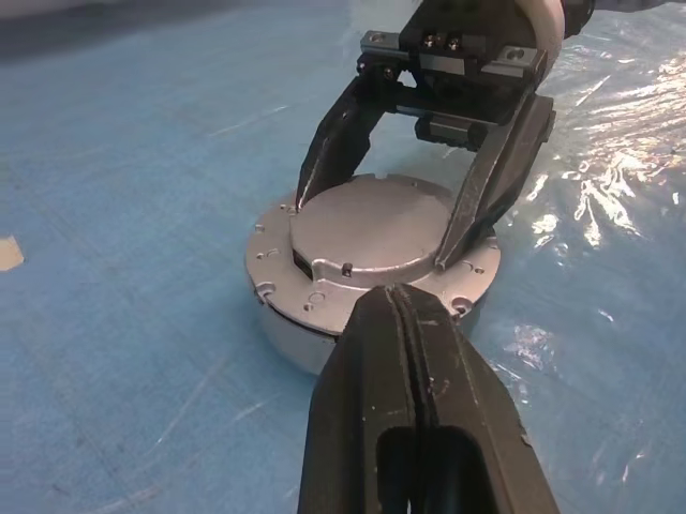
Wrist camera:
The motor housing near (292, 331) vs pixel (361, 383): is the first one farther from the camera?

yes

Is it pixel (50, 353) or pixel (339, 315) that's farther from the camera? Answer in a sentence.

Pixel (50, 353), it's more distant.

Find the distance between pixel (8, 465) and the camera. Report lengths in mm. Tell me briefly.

Approximately 156 mm.

